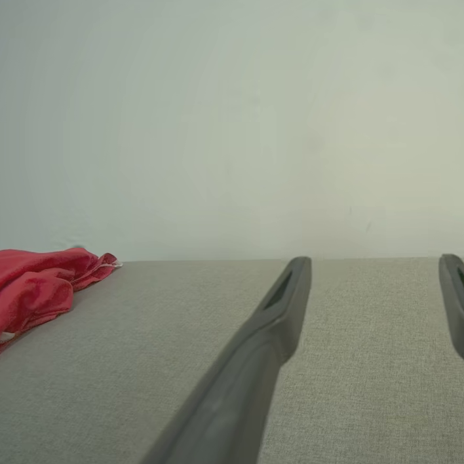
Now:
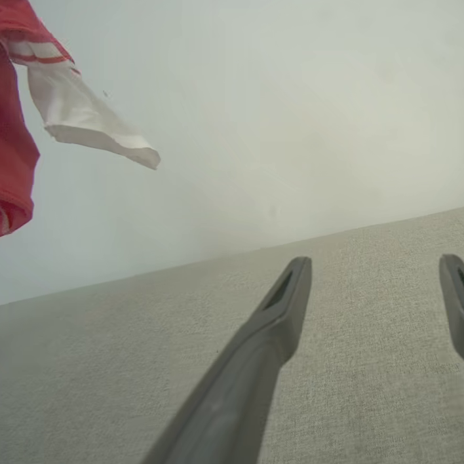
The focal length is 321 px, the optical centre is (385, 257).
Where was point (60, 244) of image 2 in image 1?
[188, 219]
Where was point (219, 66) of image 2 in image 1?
[357, 92]
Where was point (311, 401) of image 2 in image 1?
[431, 417]
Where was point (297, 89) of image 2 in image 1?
[421, 120]
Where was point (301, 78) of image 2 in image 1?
[427, 112]
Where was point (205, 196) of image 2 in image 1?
[318, 201]
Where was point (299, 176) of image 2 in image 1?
[403, 197]
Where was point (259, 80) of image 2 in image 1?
[390, 108]
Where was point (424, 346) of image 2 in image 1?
out of view
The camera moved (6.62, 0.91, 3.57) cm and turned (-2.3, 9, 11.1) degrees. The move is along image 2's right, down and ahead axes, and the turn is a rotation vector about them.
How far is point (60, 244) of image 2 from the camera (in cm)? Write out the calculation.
Match in image 1: (188, 219)
Lens distortion: too large to triangulate
Depth by eye ≈ 56.9 cm
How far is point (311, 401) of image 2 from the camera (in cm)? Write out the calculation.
Match in image 1: (431, 417)
Lens distortion: small
Corrected for the turn = (431, 417) rotated by (2.3, -9, -11.1) degrees = (408, 392)
Parallax in x = 408 - 311 = 97 px
Pixels from centre = 408 - 385 = 23 px
Depth = (focal length * move right - pixels from centre * move ahead) / parallax = (321 * 6.62 - 23 * 3.57) / 97 = (2125.02 - 82.11) / 97 = 2042.91 / 97 = 21.1 cm
